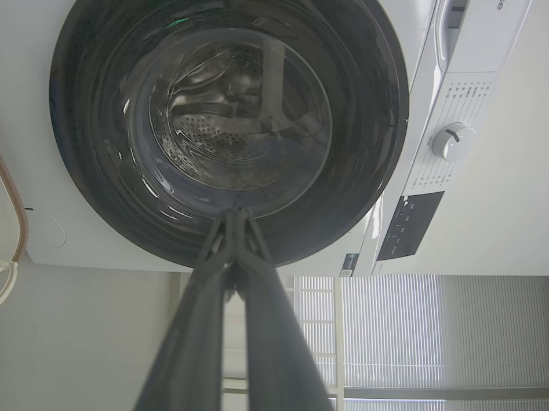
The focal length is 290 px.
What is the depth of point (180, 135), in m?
0.496
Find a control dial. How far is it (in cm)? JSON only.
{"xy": [450, 146], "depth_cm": 43.8}
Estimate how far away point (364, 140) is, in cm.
40.5
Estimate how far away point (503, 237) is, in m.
0.569
